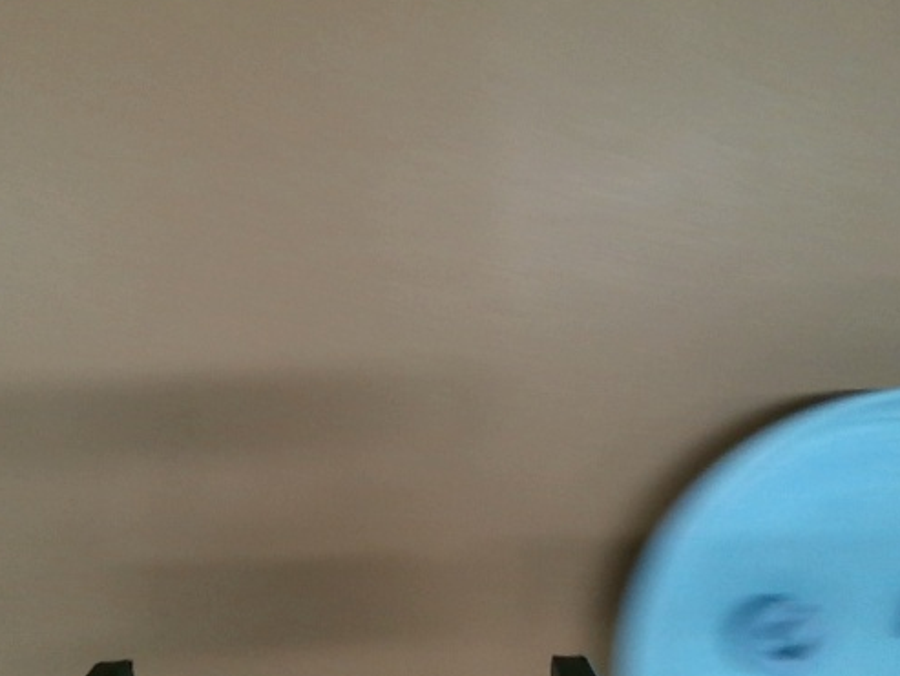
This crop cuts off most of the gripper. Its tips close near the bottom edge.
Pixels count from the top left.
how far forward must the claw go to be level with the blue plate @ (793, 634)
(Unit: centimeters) 10 centimeters
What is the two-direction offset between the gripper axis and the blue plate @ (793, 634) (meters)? 0.17 meters right and 0.04 meters down
